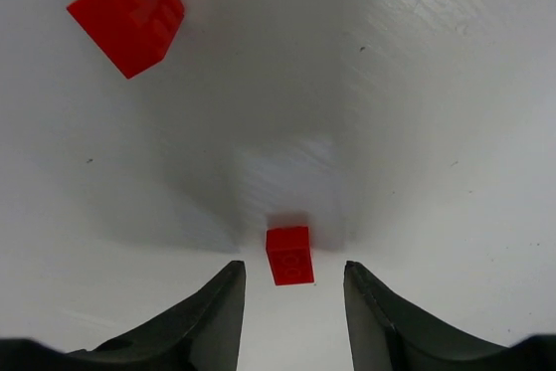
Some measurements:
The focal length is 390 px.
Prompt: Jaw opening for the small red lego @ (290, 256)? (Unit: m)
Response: around 0.015m

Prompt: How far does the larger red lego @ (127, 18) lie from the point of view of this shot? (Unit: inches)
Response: around 2.8in

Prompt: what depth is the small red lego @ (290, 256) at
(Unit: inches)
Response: around 5.5in

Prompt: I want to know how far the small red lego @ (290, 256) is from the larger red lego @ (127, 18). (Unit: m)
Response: around 0.090m

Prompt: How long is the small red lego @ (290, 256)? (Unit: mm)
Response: around 22mm

